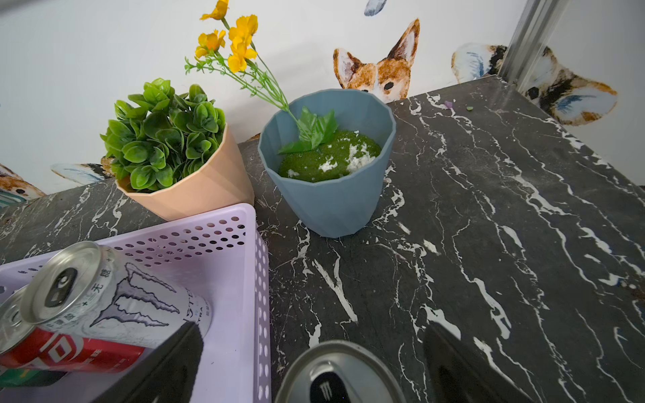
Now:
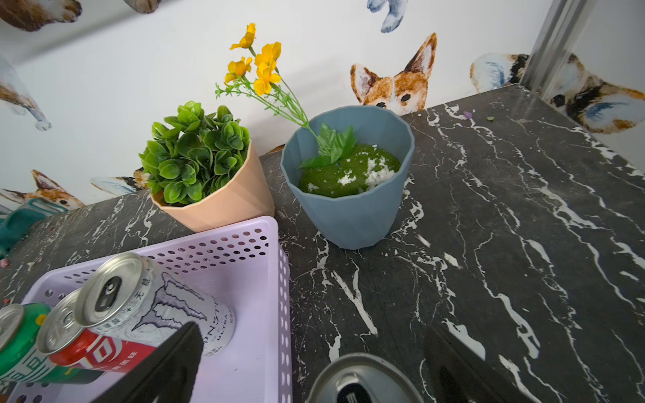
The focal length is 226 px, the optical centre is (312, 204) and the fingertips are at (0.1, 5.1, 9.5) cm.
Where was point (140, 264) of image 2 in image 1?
[99, 253]
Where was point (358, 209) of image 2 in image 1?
[339, 195]
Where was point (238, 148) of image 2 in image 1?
[212, 131]
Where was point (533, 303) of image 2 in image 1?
[506, 286]
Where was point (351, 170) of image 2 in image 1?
[333, 156]
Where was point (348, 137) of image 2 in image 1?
[329, 121]
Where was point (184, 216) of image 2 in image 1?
[153, 203]
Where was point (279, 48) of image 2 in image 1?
[256, 22]
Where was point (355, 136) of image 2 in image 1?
[336, 120]
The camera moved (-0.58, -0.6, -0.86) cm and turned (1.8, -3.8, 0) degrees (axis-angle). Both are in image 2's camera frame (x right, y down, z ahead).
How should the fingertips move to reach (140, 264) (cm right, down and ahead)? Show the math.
Match in image 1: (99, 253)
Lens distortion: small
Corrected for the turn = (99, 253) rotated by (-1.8, 3.8, 0) degrees = (124, 257)
Shift in x = 124 - 140 = -16 px
Pixels from centre = 124 - 312 = -188 px
Depth = (focal length * move right - pixels from centre * move ahead) / shift = (226 * (-0.58) - (-188) * (-0.86)) / (-16) = (-131.08 - 161.68) / (-16) = -292.76 / (-16) = 18.3 cm
Right of the camera ~ -14.0 cm
Down from the camera ~ 4.5 cm
Offset = (right, down, depth) - fingertips = (-14.0, 4.5, 18.3) - (0.1, 5.1, 9.5) = (-14.1, -0.6, 8.8) cm
Between the fingers? no
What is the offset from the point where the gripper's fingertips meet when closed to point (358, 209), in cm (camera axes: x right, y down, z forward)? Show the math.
Match in image 1: (339, 195)
Lens distortion: small
Corrected for the turn = (339, 195) rotated by (-1.8, 3.8, 0) degrees = (354, 202)
Shift in y = 202 - 209 = -7 px, too small to triangulate
Depth ~ 20.8 cm
Right of the camera = (x - centre x) * depth / focal length = (358 - 312) * 20.8 / 226 = 4.2 cm
Down from the camera = (y - centre y) * depth / focal length = (209 - 204) * 20.8 / 226 = 0.5 cm
Offset = (right, down, depth) - fingertips = (4.2, 0.5, 20.8) - (0.1, 5.1, 9.5) = (4.1, -4.6, 11.3) cm
Between the fingers? no
